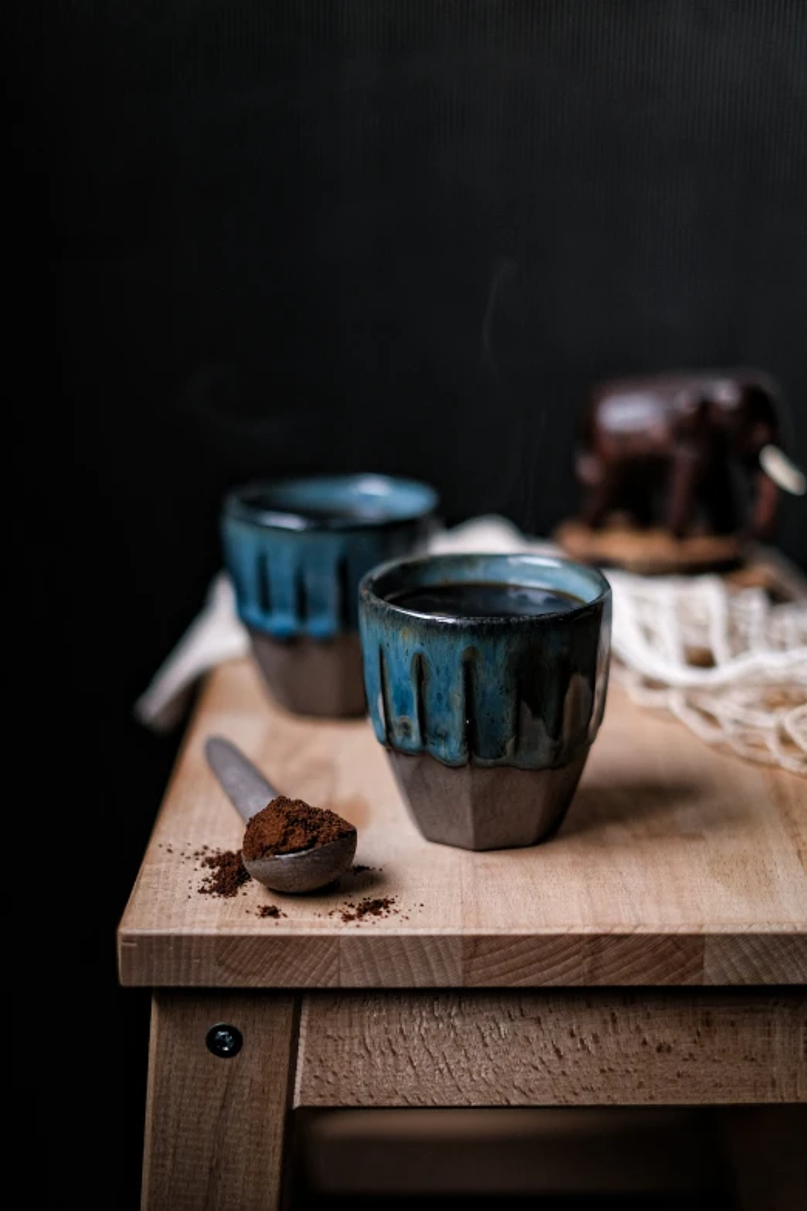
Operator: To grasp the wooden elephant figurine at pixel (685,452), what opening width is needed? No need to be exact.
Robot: The real-world width of the wooden elephant figurine at pixel (685,452) is close to 10 centimeters.
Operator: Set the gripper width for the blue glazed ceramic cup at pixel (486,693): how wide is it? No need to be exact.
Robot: Measured across, the blue glazed ceramic cup at pixel (486,693) comes to 7 centimeters.
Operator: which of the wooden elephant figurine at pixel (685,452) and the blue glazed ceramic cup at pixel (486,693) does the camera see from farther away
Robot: Of the wooden elephant figurine at pixel (685,452) and the blue glazed ceramic cup at pixel (486,693), the more distant from the viewpoint is the wooden elephant figurine.
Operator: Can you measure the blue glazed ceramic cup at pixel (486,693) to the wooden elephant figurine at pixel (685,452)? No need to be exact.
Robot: A straight line from the blue glazed ceramic cup at pixel (486,693) to the wooden elephant figurine at pixel (685,452) would be 36 centimeters long.
